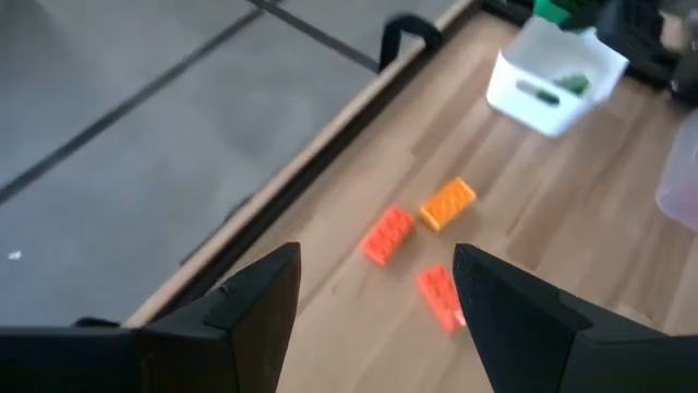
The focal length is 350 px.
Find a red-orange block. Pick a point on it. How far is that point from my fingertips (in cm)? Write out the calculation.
Where the fingertips would meet: pixel (384, 261), depth ≈ 11.0 cm
Red-orange block: pixel (434, 283), depth ≈ 37.6 cm
Ahead = object depth − fingertip depth = 37.6 − 11.0 = 26.6 cm
Right of the fingertips ≈ 7.9 cm
Down from the fingertips ≈ 7.0 cm
Distance = √(ahead² + right² + down²) = √(26.6² + 7.9² + 7.0²) = 28.6 cm
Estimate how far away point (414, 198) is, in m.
0.44
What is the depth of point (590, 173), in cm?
46.0
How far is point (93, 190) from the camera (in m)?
1.41
